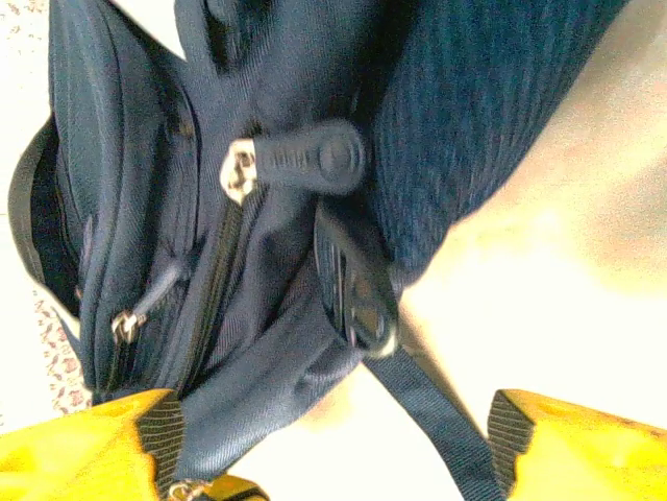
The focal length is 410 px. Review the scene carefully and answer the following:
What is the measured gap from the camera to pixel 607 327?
0.398 ft

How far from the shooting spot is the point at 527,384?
5.60 inches

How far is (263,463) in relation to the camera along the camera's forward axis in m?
0.32

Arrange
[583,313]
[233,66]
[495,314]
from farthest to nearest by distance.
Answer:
[495,314] > [583,313] > [233,66]

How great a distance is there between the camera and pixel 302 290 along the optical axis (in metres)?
0.12

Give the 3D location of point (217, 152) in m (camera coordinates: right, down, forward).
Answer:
(-0.033, -0.029, 0.116)

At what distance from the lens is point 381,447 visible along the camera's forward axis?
208mm

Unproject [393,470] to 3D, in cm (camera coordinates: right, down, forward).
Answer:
(3.0, 10.8, 20.4)

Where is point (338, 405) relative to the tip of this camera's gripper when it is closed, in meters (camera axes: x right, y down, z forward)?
(0.002, 0.050, 0.140)

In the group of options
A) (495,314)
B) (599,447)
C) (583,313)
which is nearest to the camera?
(599,447)

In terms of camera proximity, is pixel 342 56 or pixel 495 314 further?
pixel 495 314

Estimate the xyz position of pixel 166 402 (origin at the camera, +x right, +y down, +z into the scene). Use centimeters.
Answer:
(-3.6, 3.2, 8.8)

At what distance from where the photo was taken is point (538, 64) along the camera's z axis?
2.67 inches

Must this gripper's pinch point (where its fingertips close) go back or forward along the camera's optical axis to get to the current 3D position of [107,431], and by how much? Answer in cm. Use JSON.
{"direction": "back", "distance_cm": 2.2}

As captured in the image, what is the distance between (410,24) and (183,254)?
0.308ft

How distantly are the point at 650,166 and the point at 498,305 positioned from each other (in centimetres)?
6.2

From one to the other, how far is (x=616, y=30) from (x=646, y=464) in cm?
10.9

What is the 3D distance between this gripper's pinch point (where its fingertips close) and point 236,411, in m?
0.05

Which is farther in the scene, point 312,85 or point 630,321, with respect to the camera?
point 630,321

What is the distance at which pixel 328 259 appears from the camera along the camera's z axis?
0.09 m

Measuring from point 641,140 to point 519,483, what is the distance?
95 mm

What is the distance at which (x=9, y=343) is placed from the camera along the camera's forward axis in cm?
70.1

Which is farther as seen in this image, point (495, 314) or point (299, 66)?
point (495, 314)

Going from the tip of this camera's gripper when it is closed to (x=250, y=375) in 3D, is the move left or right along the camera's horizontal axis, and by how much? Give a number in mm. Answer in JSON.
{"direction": "left", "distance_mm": 27}

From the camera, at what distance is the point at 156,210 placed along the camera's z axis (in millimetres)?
128

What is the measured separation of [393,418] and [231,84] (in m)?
0.16

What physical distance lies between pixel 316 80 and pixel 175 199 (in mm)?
64
